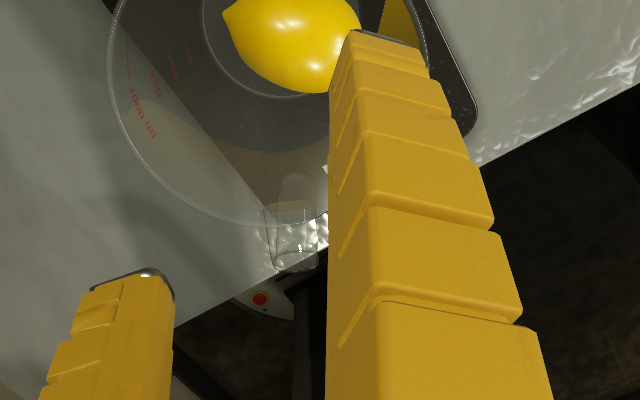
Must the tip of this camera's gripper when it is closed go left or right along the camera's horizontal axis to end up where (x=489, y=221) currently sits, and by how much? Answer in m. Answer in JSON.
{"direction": "right", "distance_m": 0.024}

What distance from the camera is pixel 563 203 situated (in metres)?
1.451

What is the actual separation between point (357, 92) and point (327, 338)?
39 millimetres

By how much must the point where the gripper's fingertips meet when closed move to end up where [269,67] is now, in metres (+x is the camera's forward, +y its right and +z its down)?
(0.132, -0.024, -0.088)

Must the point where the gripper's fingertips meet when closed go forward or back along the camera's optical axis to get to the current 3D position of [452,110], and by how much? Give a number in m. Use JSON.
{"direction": "forward", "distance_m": 0.207}

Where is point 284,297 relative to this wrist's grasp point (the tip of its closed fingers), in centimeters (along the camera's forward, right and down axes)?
(112.5, -8.6, 23.0)

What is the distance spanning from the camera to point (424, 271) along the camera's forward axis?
0.173 ft

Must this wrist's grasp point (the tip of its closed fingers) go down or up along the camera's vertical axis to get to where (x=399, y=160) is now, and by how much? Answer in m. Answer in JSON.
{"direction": "up", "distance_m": 0.021}

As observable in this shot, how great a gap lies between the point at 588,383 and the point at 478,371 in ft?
7.042

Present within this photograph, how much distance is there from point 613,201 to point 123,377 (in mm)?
1615

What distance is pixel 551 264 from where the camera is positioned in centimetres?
156.0

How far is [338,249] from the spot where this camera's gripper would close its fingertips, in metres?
0.073

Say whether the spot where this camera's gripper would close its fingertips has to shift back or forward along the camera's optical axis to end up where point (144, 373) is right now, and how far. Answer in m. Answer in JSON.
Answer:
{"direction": "back", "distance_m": 0.032}

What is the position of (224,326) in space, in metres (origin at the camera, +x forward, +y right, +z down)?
(1.637, -0.311, 0.412)

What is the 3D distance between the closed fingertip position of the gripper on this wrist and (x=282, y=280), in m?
1.116

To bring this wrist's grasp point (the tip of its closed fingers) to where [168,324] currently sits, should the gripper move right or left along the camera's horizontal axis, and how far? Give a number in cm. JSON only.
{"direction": "left", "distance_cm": 3.7}

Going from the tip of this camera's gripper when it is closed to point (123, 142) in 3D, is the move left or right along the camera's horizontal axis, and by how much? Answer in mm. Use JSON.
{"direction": "left", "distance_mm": 141}

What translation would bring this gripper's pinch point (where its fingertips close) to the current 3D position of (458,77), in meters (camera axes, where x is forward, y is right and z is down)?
(0.195, 0.096, -0.098)

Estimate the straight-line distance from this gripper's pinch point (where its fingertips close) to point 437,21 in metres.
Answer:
0.233

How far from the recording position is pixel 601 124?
42.59 inches
